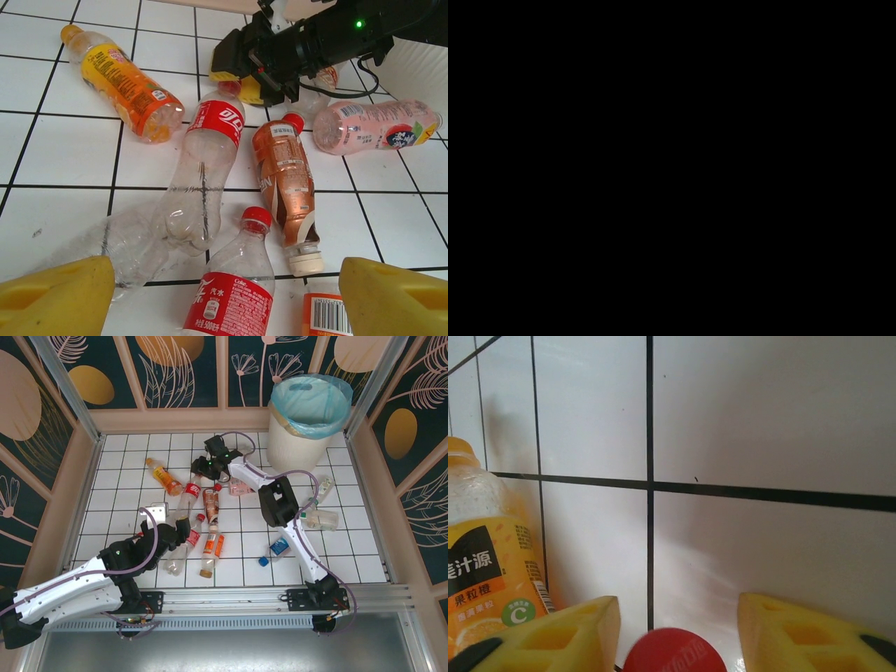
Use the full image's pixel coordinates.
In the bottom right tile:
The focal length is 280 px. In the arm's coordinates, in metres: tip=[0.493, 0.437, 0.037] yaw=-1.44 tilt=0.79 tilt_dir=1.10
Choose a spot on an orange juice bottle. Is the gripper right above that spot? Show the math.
Orange juice bottle: at (483, 581)
Spot straight below the gripper: (705, 594)
Gap right in the image ~ -0.111 m
Gap up in the image ~ -0.005 m (as if seen from straight overhead; perspective puts the point's pixel above the landing spot)
Image right, in the arm's axes = (cos(yaw), sin(yaw)) = (cos(-1.44), sin(-1.44)) = (0.130, -0.991)
Image up, in the arm's axes = (-sin(yaw), cos(yaw)) = (0.991, 0.130)
Move = gap right * image right + gap up * image up = -0.111 * (0.130, -0.991) + (-0.005) * (0.991, 0.130) = (-0.019, 0.109) m
Target = tip + move = (0.493, 0.437) + (-0.019, 0.109) = (0.474, 0.546) m
Length of the move = sqrt((-0.019)**2 + 0.109**2) = 0.111 m
Lined up (within 0.02 m)? 0.111 >= 0.02, so no
